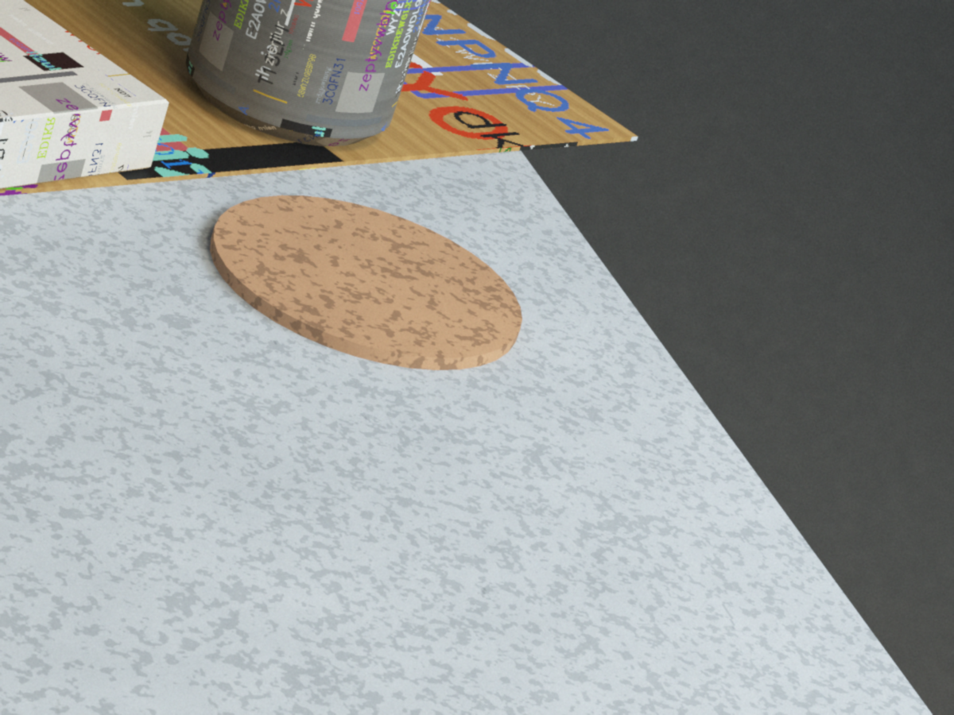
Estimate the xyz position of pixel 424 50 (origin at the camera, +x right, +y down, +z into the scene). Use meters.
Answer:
(-0.019, -0.112, 0.938)

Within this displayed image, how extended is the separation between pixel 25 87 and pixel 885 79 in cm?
365.6

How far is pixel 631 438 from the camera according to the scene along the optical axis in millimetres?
722

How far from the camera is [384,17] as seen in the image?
808 millimetres

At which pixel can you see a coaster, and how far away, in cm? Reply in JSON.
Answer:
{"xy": [366, 282], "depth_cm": 74.6}

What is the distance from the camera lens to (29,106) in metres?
0.728

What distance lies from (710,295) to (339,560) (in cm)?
266.1

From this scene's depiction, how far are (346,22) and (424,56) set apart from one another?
5.20 inches

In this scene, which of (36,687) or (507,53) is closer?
(36,687)

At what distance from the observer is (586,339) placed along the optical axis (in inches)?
30.28

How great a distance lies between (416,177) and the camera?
83.6 cm

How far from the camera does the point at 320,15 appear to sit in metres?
0.800

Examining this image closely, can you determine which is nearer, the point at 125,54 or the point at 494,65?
the point at 125,54

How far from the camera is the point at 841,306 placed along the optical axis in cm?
336.1

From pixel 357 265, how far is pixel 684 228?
2.693 meters

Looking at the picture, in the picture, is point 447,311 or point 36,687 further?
point 447,311

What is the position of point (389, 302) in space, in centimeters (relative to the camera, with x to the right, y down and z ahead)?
(-2.5, -1.6, 74.0)

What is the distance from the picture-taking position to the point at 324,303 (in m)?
0.725
